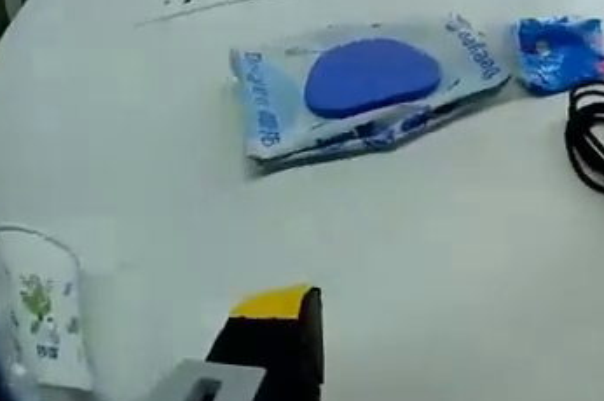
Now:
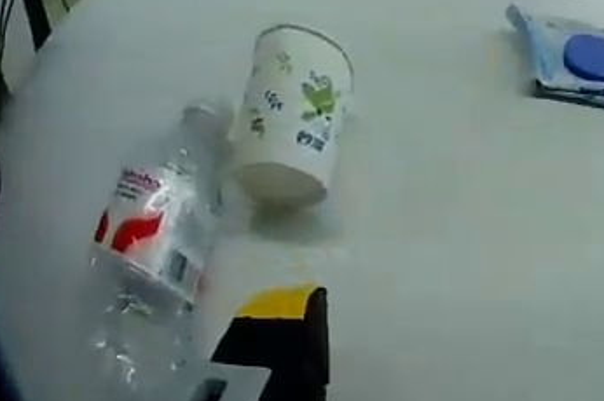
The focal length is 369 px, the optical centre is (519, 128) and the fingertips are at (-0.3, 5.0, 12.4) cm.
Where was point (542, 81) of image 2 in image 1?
[260, 152]
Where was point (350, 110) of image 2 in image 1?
[80, 273]
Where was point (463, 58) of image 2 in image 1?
[186, 144]
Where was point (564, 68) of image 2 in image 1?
[305, 114]
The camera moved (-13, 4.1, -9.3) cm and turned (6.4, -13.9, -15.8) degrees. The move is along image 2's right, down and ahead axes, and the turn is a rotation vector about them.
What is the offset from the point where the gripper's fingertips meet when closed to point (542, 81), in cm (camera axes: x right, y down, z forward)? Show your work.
In image 1: (260, 152)
Lens distortion: too large to triangulate
Estimated depth ~ 31.3 cm
Right of the camera = (x - centre x) * depth / focal length = (542 - 519) * 31.3 / 369 = 2.0 cm
Down from the camera = (y - centre y) * depth / focal length = (81 - 128) * 31.3 / 369 = -4.0 cm
From the fingertips = (right, down, depth) - fingertips = (2.0, -4.0, 31.3) - (-0.3, 5.0, 12.4) = (2.3, -9.0, 18.9) cm
Between the fingers? no
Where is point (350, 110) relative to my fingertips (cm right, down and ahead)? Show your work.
In image 1: (80, 273)
Lens distortion: too large to triangulate
Estimated depth ~ 23.9 cm
Right of the camera ~ -11.9 cm
Down from the camera ~ -1.2 cm
From the fingertips = (right, down, depth) - fingertips = (-11.9, -1.2, 23.9) - (-0.3, 5.0, 12.4) = (-11.6, -6.2, 11.5) cm
Between the fingers? no
